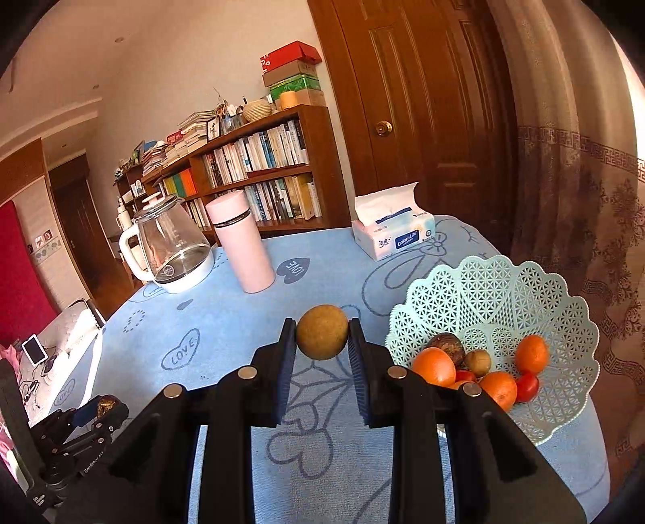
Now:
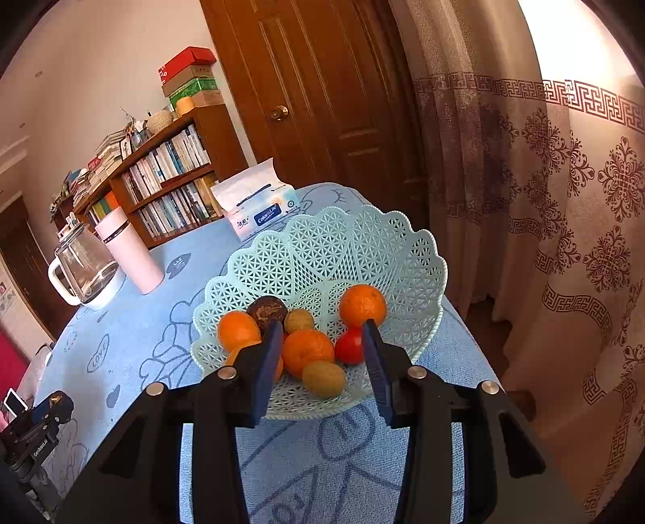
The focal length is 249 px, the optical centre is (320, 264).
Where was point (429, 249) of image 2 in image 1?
[582, 313]
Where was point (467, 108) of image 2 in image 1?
[570, 167]
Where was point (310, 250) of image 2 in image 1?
[475, 291]
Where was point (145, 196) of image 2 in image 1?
[226, 182]
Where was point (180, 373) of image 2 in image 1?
[331, 402]
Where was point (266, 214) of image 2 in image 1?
[406, 238]
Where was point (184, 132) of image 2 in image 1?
[283, 126]
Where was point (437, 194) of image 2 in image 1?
[523, 242]
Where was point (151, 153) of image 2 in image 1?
[241, 140]
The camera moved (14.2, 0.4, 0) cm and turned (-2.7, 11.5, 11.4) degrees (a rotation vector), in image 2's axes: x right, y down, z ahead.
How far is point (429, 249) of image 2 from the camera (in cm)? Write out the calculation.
Match in image 1: (582, 313)
Lens distortion: too large to triangulate
Depth by eye ≈ 17.9 cm
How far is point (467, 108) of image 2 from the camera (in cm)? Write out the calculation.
Match in image 1: (570, 167)
Lens distortion: too large to triangulate
Depth by eye ≈ 46.6 cm
